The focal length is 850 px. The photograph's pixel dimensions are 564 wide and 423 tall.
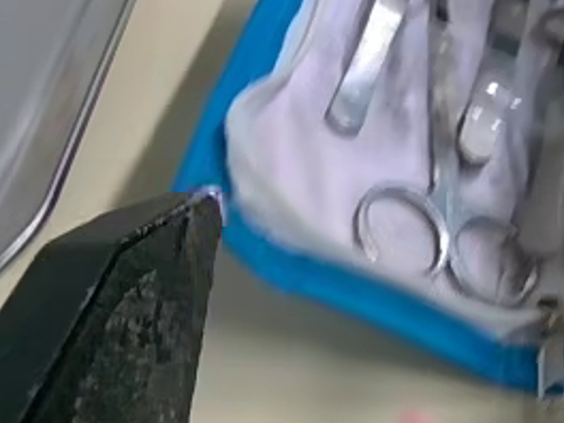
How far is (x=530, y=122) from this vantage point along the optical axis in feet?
0.731

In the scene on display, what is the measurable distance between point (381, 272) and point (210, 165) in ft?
0.147

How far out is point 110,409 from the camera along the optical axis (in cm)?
7.4

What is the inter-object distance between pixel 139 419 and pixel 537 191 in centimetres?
14.9

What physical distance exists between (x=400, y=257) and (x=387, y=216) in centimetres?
1.2

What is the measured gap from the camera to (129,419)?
78 mm

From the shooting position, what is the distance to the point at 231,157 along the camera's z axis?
7.22 inches

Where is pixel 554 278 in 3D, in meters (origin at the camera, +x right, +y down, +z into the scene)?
(0.062, 0.015, 0.186)

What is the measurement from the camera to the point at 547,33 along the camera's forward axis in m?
0.253

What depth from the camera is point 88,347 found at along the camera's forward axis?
2.77 inches

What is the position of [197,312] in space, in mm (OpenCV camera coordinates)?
(-9, 11, 96)

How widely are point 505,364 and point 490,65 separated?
3.81 inches

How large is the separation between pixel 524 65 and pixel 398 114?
0.051 metres

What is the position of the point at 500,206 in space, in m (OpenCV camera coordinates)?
(0.053, -0.001, 0.202)

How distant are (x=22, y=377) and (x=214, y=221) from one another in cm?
4.1

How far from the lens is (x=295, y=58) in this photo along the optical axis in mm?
211

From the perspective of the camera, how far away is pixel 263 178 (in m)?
0.179

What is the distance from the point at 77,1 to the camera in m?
0.295
